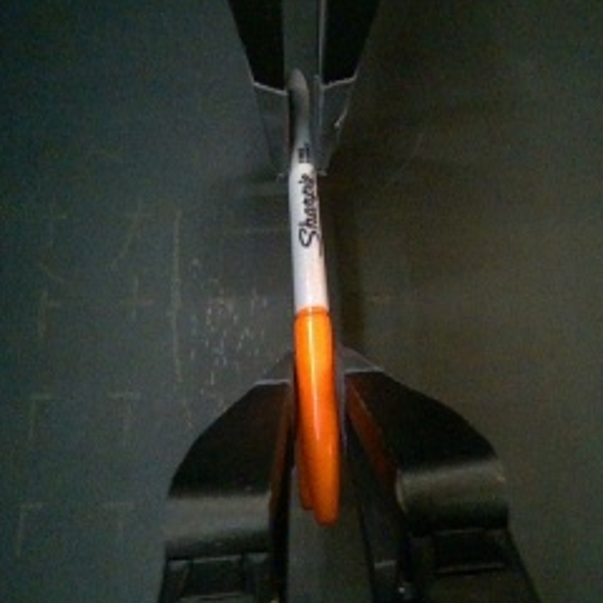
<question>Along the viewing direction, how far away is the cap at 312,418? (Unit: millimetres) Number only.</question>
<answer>120</answer>
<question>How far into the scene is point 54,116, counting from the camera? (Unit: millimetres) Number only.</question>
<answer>240</answer>
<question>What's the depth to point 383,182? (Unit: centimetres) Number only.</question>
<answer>22.9</answer>
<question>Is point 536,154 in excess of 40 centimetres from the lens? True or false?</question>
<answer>False</answer>
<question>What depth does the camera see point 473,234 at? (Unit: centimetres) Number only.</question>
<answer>22.2</answer>
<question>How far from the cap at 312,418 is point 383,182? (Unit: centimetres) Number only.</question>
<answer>14.2</answer>
